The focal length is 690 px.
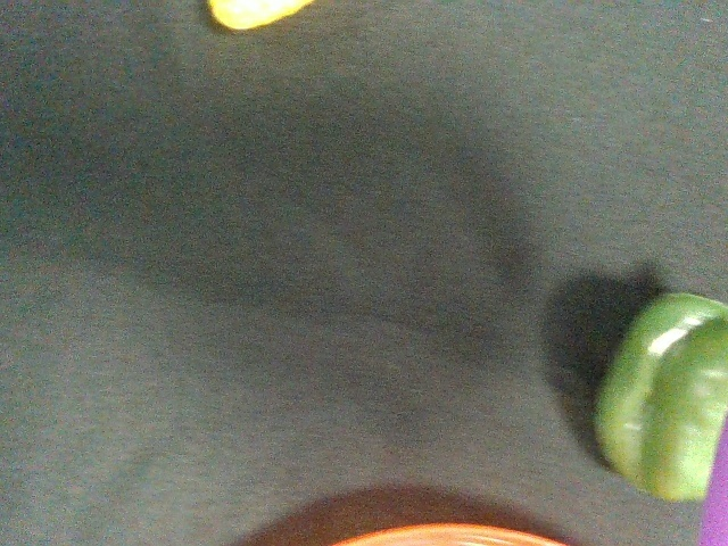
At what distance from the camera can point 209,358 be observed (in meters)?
0.220

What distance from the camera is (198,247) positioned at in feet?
0.719

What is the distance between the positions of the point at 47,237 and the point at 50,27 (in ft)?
0.216

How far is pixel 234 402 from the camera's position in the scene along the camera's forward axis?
220 millimetres

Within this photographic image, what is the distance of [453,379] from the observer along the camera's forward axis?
0.218 m

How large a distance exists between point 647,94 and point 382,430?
133mm

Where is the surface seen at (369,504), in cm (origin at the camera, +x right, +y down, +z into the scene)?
(0.1, 7.3, 21.9)

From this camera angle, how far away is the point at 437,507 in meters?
0.218

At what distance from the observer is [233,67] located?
218 mm

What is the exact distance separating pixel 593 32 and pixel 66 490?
0.219 metres

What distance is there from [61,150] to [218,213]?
0.053 metres

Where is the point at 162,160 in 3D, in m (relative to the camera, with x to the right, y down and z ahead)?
(-0.064, -0.036, 0.219)

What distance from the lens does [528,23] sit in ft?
0.708

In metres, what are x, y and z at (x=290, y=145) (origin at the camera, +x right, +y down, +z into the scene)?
(-0.024, -0.041, 0.218)

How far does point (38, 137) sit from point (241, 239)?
0.071 m

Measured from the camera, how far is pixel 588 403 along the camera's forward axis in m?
0.217

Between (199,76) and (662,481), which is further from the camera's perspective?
(199,76)

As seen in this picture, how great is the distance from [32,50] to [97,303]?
0.082 m

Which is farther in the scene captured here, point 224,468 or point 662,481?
point 224,468

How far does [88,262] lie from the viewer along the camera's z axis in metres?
0.220
